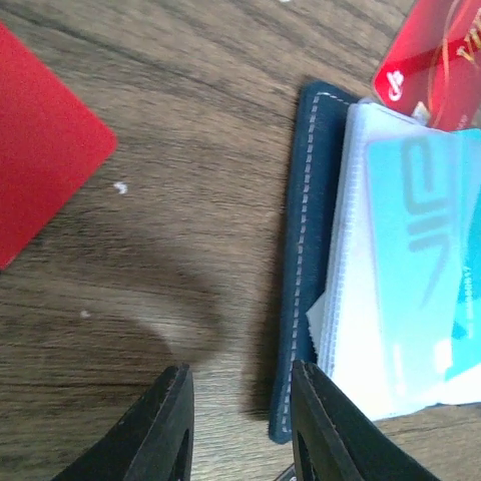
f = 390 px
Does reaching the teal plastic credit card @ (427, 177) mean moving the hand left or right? Confirmed: right.
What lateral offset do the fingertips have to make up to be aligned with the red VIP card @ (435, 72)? Approximately 7.4 centimeters right.
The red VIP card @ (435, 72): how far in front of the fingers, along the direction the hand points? 9.2 centimeters more.
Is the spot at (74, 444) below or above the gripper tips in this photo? The spot at (74, 444) appears below the gripper tips in the photo.
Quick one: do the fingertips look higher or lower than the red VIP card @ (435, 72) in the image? The fingertips are lower in the image.
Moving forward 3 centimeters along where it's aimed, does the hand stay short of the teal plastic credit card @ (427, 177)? yep
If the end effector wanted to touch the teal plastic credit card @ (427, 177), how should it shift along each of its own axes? The gripper should go 5.9 centimeters right, 3.8 centimeters up and 5.0 centimeters forward.
